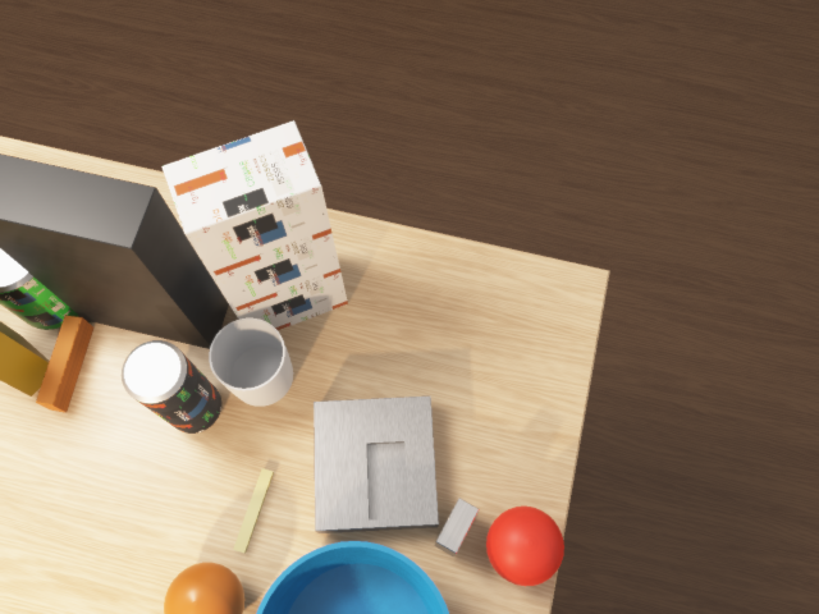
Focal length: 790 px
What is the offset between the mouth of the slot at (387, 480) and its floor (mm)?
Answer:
8mm
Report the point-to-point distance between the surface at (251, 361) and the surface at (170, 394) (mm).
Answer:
147mm
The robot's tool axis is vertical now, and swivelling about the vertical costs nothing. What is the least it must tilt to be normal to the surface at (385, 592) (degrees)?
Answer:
0°
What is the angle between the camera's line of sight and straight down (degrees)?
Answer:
20°
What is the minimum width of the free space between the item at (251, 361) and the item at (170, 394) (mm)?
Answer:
10mm
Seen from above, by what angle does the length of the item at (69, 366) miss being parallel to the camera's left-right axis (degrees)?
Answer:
80°
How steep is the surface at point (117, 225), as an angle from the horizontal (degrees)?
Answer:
0°
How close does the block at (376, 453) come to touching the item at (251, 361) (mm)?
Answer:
32mm
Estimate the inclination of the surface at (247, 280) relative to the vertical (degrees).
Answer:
0°
